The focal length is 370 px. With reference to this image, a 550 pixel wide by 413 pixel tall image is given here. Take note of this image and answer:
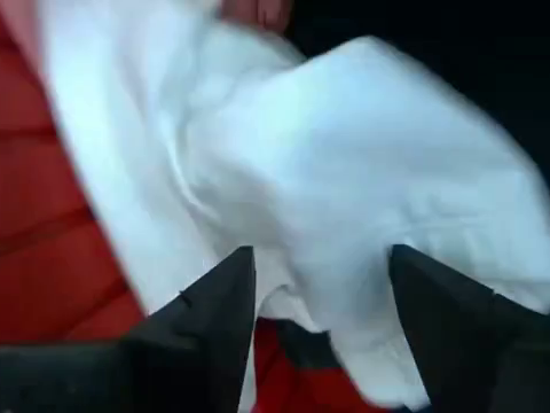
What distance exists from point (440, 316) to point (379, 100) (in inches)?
2.27

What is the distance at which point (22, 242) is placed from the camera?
0.13 m

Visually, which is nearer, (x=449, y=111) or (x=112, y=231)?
(x=449, y=111)

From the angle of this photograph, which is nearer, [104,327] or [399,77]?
[399,77]

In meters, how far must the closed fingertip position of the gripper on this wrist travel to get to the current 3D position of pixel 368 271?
0.01

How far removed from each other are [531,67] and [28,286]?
0.565ft

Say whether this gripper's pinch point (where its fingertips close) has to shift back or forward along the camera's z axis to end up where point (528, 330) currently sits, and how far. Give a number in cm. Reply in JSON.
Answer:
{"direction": "back", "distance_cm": 4.8}

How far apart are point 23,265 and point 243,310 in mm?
84

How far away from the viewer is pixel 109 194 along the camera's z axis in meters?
0.14

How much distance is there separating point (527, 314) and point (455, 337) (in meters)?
0.01

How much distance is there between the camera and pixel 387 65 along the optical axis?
100mm

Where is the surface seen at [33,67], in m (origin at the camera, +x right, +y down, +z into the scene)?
(-0.088, -0.051, 0.140)

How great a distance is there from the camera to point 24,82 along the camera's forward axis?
0.14m

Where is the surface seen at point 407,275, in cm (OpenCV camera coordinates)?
(3.4, 1.8, 9.3)

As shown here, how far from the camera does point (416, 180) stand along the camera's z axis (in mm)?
108

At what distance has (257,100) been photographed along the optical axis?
108 millimetres

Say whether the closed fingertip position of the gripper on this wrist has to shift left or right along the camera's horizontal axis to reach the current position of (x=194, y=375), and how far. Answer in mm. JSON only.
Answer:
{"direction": "left", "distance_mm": 28}

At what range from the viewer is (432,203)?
10.9cm

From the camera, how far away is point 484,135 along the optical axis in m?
0.10

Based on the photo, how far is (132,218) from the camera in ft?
0.47

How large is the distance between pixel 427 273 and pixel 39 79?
14.9 centimetres

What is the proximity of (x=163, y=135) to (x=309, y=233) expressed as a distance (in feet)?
0.20

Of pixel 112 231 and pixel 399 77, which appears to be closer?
pixel 399 77

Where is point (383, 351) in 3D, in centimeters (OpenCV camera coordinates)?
(3.7, 5.0, 12.5)

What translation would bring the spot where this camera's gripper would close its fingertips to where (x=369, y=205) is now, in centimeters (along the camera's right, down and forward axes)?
(1.3, -1.9, 0.1)
